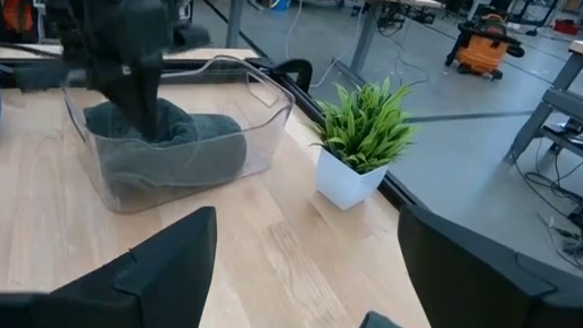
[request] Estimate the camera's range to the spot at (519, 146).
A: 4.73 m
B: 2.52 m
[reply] B
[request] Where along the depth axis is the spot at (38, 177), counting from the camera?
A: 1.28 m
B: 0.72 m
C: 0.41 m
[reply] C
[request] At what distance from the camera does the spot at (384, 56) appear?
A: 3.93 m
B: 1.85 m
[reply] A
